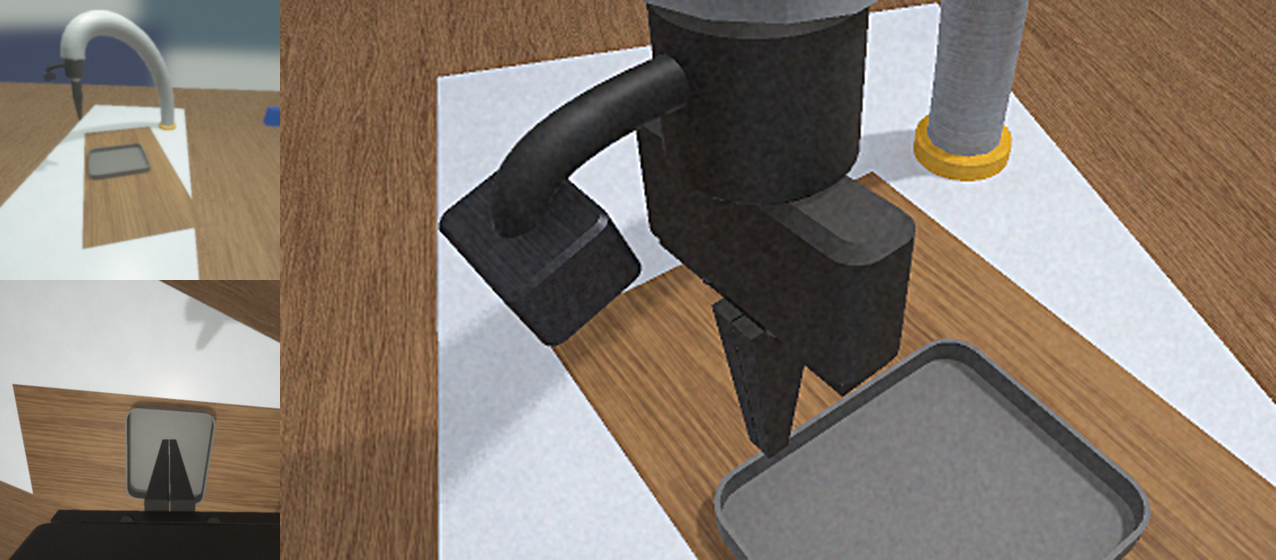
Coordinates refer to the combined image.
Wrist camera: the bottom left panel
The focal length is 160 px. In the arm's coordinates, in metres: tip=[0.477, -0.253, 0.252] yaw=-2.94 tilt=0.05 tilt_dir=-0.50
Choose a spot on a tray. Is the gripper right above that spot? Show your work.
Tray: at (149, 441)
Going straight down, the gripper lands at: (172, 404)
Gap right in the image ≈ -0.054 m
Gap up in the image ≈ -0.083 m
Image right, in the arm's axes = (cos(yaw), sin(yaw)) = (cos(-2.94), sin(-2.94)) = (-0.980, -0.200)
Image up, in the arm's axes = (-sin(yaw), cos(yaw)) = (0.200, -0.980)
Move = gap right × image right + gap up × image up = -0.054 × (-0.980, -0.200) + (-0.083) × (0.200, -0.980) = (0.036, 0.092) m
Target = tip + move = (0.477, -0.253) + (0.036, 0.092) = (0.513, -0.161) m
Distance to move = √(0.036² + 0.092²) = 0.099 m
Lined up (within 0.02 m)? 0.099 ≥ 0.02, so no
